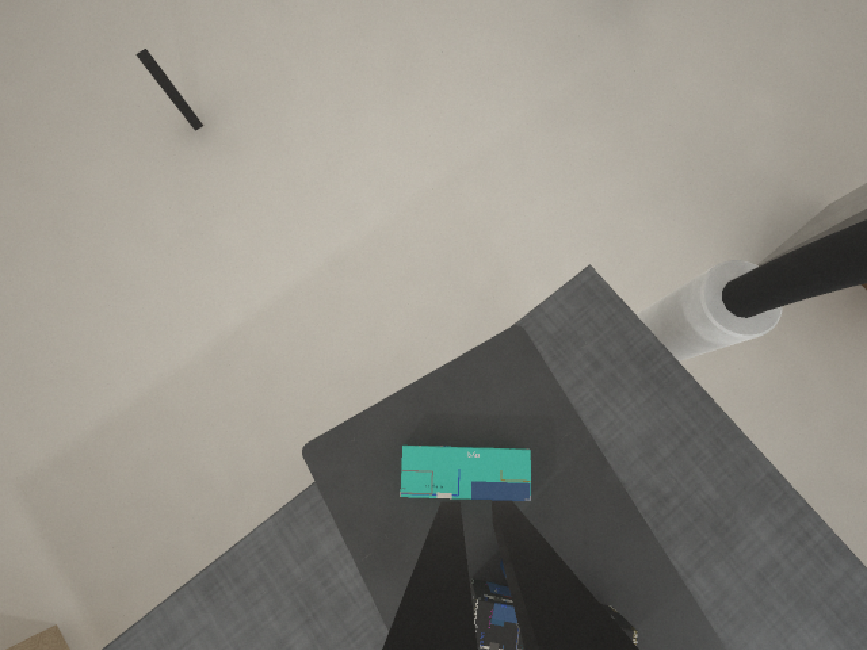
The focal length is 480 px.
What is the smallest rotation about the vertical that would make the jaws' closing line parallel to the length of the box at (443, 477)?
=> ~3°
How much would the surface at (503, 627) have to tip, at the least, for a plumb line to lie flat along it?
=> ~90°
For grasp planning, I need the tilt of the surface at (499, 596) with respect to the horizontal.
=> ~90°
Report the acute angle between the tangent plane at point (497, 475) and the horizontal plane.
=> ~0°
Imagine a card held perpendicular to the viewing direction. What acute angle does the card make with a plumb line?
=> ~77°
